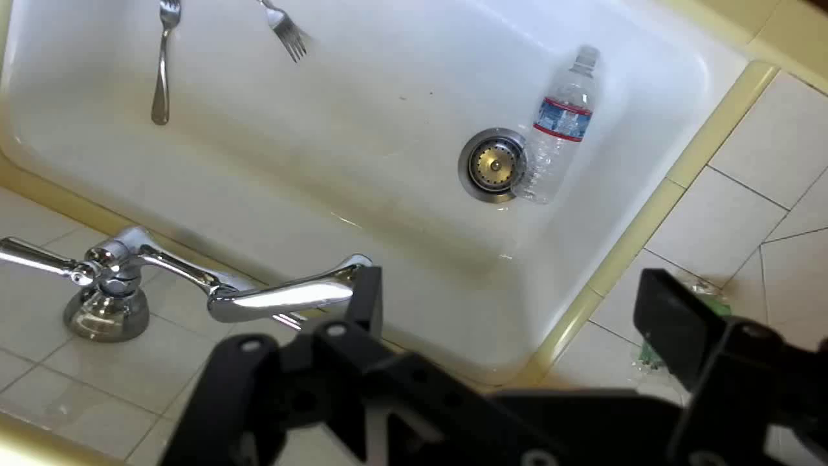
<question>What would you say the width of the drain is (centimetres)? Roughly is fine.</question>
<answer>8 centimetres</answer>
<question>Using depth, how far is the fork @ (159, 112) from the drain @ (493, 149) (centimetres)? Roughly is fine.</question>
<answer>50 centimetres</answer>
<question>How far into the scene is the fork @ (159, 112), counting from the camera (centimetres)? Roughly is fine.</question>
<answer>71 centimetres</answer>
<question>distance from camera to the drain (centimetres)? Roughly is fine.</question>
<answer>69 centimetres</answer>
